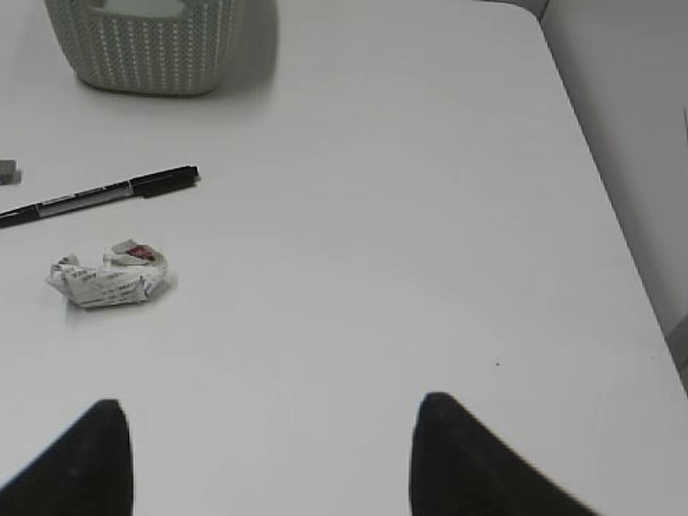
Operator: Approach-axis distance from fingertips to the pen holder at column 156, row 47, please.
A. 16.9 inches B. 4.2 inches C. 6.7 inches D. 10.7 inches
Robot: A
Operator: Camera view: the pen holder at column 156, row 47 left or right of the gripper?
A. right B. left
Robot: B
